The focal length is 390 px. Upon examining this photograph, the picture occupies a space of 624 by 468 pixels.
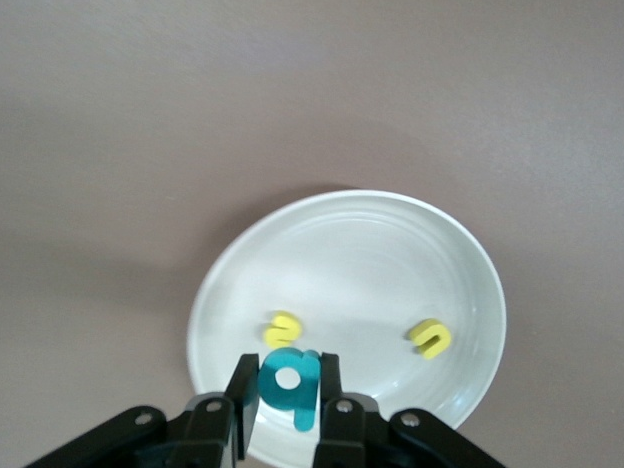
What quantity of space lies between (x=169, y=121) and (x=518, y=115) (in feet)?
0.684

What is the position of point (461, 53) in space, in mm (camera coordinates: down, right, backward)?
(-105, 87, -224)

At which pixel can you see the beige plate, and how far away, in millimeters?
(374,246), 242 millimeters

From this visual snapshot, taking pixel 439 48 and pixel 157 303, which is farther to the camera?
pixel 157 303

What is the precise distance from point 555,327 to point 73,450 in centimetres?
29.8

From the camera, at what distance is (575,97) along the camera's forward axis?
0.774 ft

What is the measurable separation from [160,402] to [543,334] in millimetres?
277

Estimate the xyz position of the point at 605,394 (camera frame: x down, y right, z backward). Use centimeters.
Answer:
(12.5, 22.9, -29.6)

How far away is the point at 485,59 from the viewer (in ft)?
0.740

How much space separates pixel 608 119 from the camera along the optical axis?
241 millimetres

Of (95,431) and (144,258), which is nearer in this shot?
(95,431)

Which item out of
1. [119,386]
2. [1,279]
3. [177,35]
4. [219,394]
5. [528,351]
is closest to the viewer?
[219,394]

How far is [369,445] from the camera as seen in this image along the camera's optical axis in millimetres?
105

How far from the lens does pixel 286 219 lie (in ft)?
0.724

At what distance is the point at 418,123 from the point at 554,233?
0.402 feet

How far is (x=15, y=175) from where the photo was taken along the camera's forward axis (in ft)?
0.722

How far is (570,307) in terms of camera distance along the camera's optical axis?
273 mm

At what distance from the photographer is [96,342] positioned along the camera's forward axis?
0.250 metres
